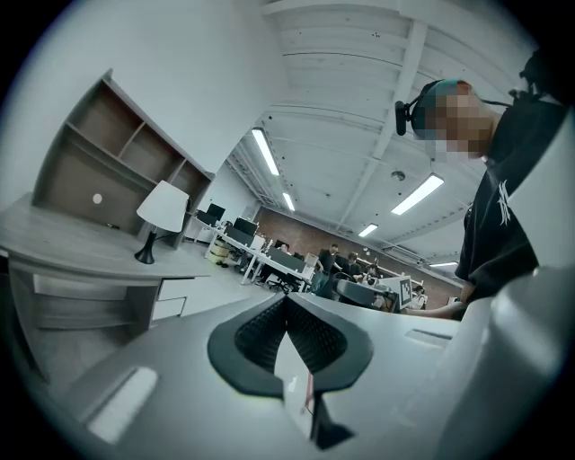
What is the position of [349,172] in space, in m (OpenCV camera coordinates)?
(1.239, -1.127, 2.516)

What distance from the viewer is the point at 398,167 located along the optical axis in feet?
5.72

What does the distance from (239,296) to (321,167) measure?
3.07 meters

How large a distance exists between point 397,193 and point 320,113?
84.71 inches

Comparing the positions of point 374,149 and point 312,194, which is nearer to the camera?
point 374,149

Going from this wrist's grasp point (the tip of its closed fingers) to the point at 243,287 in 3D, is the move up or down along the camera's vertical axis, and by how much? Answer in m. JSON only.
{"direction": "down", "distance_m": 1.234}

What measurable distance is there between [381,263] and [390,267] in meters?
0.46

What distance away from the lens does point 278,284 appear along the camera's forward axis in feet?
11.90

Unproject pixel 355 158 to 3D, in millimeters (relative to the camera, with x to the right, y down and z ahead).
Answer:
(1193, -1224, 2118)

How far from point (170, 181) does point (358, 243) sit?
223.62 inches

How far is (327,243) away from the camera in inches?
204.84

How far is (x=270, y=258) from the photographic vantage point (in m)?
2.81

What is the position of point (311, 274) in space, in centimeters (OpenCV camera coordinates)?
(46.8, 95.5, 263.3)

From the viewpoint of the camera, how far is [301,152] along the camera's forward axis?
8.547ft

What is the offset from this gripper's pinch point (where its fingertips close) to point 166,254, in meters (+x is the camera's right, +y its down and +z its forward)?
(-0.744, 0.113, 0.543)

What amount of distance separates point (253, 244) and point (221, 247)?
943 mm

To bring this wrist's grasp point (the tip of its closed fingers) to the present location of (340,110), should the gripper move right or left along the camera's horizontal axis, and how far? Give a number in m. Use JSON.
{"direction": "right", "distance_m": 0.698}

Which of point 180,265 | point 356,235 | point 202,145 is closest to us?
point 180,265

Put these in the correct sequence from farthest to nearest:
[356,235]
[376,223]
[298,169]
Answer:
[356,235]
[376,223]
[298,169]

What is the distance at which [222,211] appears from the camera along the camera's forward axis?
3.45 meters

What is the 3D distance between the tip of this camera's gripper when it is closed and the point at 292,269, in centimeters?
269.0

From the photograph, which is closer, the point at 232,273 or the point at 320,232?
the point at 232,273

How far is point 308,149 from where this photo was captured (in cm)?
243.6

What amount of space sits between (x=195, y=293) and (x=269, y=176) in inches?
145.73

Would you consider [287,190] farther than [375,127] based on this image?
Yes

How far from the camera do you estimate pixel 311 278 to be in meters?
2.70

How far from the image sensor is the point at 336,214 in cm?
471.1
